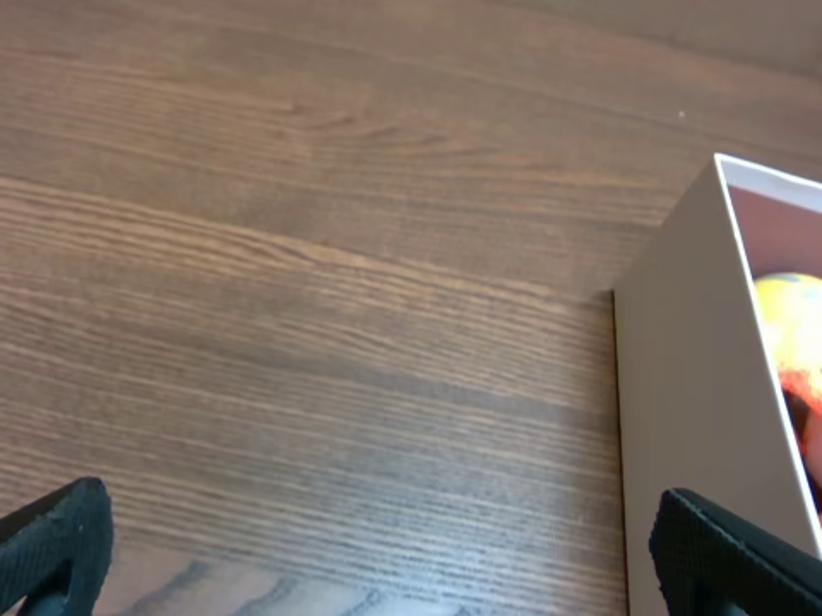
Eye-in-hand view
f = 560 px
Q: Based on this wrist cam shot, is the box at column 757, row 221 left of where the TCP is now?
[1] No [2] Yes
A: 1
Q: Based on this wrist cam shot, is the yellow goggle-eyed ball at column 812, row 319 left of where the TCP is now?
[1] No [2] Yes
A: 1
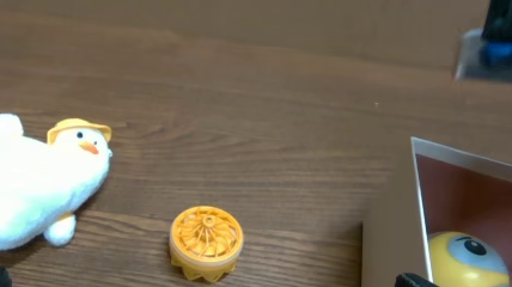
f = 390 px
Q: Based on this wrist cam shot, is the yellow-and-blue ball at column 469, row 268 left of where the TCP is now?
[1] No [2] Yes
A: 1
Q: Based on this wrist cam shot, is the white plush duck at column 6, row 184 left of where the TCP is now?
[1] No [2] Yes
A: 2
